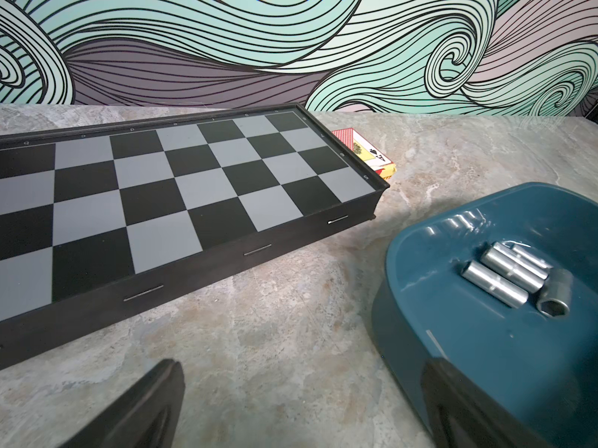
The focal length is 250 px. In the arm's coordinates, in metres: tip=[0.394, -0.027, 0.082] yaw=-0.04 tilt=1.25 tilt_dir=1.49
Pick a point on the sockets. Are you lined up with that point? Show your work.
Sockets: pixel (511, 275)
Where the gripper would land if it went straight down: (289, 414)
Offset right in the picture ≈ 0.205 m
Offset up in the picture ≈ 0.103 m
Picture right, in the arm's axes = (cos(yaw), sin(yaw)) = (cos(-0.04), sin(-0.04)) = (0.999, -0.040)
Picture up, in the arm's axes = (-sin(yaw), cos(yaw)) = (0.040, 0.999)
Move = offset right * picture right + offset up * picture up = 0.205 * (0.999, -0.040) + 0.103 * (0.040, 0.999) = (0.209, 0.095) m
Target = tip + move = (0.394, -0.027) + (0.209, 0.095) = (0.603, 0.068) m
Distance to move = sqrt(0.209^2 + 0.095^2) = 0.230 m
Lined up (within 0.02 m)? 0.230 >= 0.02, so no
